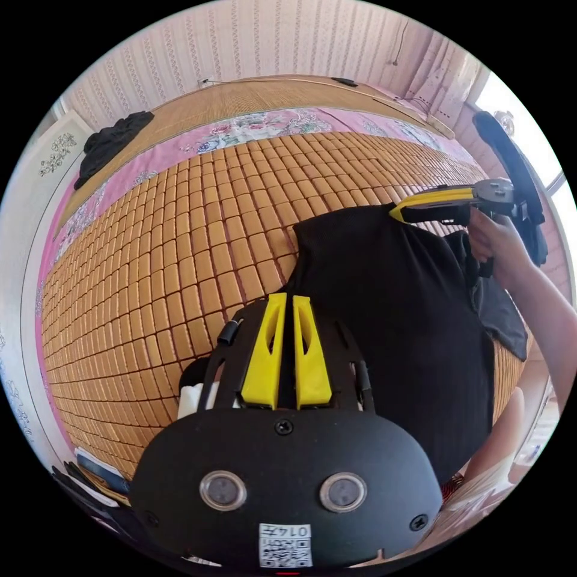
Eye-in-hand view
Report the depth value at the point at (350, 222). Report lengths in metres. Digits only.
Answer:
0.204
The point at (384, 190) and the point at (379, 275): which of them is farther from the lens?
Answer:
point at (384, 190)
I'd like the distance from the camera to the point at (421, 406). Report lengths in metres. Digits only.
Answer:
0.161
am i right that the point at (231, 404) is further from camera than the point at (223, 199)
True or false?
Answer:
false
